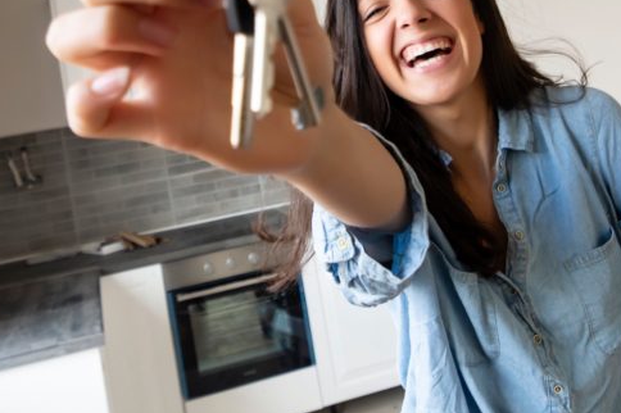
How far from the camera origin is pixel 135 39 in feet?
1.38

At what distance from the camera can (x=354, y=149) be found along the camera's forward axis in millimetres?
636

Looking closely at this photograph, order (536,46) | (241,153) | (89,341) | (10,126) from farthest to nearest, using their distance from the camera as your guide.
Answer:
(10,126)
(536,46)
(89,341)
(241,153)

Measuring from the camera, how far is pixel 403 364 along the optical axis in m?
0.93

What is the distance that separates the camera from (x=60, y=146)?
136 inches

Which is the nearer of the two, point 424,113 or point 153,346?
point 424,113

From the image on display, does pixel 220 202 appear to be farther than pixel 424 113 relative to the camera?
Yes

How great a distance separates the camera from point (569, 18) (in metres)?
2.80

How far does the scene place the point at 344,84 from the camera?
92 cm

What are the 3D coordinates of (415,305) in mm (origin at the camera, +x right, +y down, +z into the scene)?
(116, 107, 783)

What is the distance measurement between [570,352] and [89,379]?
1568mm

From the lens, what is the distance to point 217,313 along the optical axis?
303 cm

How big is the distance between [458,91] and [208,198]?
2.84 m

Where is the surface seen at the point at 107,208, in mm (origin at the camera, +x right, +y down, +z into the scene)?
(-983, 0, 3500)

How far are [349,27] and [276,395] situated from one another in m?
2.43

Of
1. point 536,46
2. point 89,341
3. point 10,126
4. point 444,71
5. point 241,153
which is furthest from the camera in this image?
point 10,126

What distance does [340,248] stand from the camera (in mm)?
715

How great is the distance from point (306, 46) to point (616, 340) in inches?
22.4

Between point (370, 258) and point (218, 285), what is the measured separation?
2.38 m

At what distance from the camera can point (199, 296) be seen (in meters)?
2.98

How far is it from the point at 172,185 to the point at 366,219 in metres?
2.97

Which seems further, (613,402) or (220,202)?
(220,202)

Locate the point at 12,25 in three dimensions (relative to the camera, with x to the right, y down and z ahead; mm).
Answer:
(-1354, -832, 3215)
